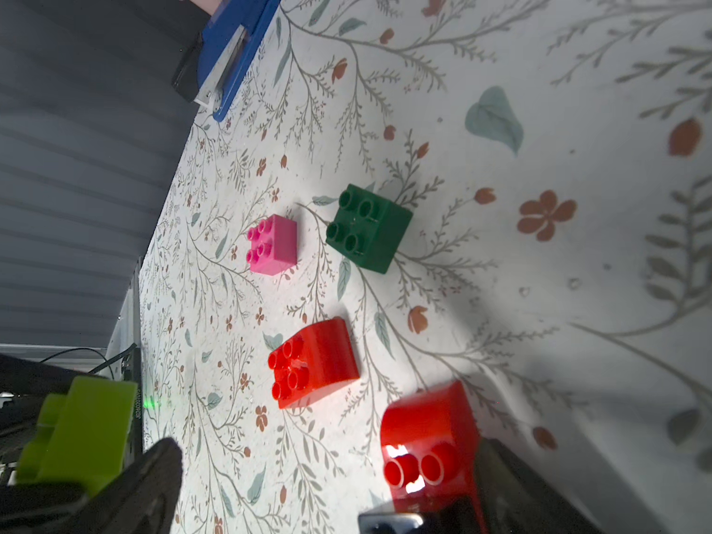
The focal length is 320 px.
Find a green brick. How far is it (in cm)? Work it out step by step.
Pixel: (365, 232)
Endpoints: (335, 216), (398, 244)
Span in pixels = sqrt((398 - 335)**2 + (244 - 216)**2) = 69 px
Physical span ~ 3.5 cm
Distance from the camera = focal length * physical span / span in pixels = 320 * 3.5 / 69 = 16.2 cm
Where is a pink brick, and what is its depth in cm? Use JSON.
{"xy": [274, 236], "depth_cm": 21.6}
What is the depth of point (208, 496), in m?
0.262
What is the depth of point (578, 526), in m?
0.062
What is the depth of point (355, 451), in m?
0.157
